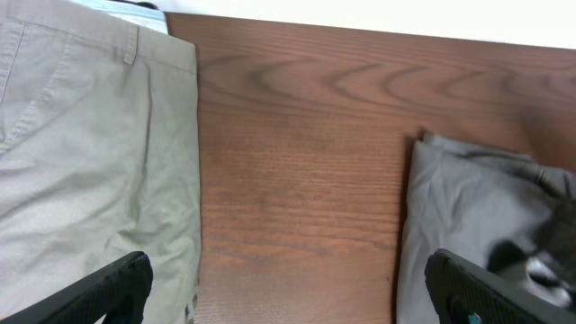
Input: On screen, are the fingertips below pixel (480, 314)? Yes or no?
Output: No.
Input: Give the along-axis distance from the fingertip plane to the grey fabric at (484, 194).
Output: 291 millimetres ahead.
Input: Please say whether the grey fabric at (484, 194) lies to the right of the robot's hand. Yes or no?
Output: yes
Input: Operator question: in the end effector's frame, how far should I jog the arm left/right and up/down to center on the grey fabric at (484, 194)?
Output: Move the gripper 283 millimetres right and 157 millimetres down.
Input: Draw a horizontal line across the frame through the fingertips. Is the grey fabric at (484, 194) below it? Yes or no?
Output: No.
